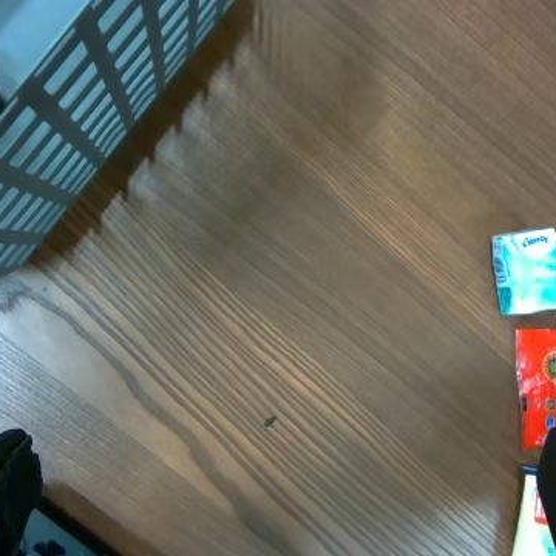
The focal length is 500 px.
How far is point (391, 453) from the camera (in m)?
0.455
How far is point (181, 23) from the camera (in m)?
0.311
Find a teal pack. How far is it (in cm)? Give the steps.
Location: (524, 249)
Edges: (523, 233), (533, 311)
Span in the image = √((533 − 523)² + (311 − 233)²) = 79 px
Real span ≈ 7.0 cm
Depth = focal length × real span ÷ span in the image = 500 × 7.0 ÷ 79 = 44.3 cm
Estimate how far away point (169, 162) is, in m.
0.427
